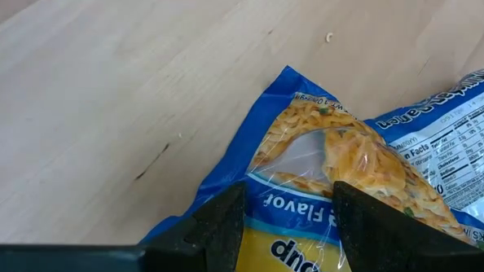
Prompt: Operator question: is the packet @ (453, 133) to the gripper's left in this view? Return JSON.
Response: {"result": false}

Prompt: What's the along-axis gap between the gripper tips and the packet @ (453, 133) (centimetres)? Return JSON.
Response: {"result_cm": 3.1}

